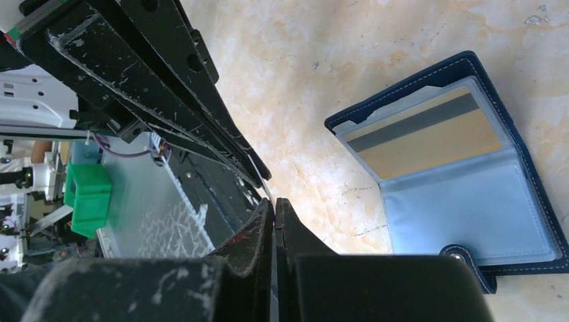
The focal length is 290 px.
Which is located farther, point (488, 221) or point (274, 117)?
point (274, 117)

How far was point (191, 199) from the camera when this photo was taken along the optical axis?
0.468 meters

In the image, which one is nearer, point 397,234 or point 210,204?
point 397,234

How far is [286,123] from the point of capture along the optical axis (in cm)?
32.7

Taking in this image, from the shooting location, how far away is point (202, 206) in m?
0.445

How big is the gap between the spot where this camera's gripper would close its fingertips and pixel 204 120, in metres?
0.060

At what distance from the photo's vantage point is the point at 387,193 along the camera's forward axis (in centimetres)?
23.7

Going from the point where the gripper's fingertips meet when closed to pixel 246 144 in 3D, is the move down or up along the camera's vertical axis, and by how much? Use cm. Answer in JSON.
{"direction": "up", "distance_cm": 3.1}

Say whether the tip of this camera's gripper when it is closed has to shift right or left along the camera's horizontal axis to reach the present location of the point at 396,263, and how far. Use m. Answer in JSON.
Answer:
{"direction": "right", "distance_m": 0.017}

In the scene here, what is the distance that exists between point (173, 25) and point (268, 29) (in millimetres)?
237

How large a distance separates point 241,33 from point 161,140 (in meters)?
0.279

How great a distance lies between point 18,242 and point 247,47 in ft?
10.172

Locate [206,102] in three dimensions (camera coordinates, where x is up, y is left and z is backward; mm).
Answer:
(32, 42, -155)

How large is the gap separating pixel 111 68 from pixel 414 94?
161mm

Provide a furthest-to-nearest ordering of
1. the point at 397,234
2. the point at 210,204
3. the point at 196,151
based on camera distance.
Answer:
1. the point at 210,204
2. the point at 397,234
3. the point at 196,151

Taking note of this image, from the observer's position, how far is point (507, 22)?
0.615 feet

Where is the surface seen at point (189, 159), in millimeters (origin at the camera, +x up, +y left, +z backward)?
(5, 155, -472)

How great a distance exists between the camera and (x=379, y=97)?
0.187 metres

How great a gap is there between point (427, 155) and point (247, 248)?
0.544ft

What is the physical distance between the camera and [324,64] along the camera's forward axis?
290 mm

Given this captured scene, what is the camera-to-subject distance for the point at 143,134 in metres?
0.602

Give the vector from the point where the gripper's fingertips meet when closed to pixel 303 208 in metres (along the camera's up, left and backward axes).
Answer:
(-0.029, -0.024, -0.164)

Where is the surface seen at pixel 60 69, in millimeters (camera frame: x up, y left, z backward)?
(41, 98, -124)

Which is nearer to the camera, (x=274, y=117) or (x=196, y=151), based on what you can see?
(x=196, y=151)

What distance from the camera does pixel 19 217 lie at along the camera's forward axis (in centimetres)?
242.4

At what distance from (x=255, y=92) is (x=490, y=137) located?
25.7 cm

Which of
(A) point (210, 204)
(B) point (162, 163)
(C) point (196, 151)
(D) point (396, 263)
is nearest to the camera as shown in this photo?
(D) point (396, 263)
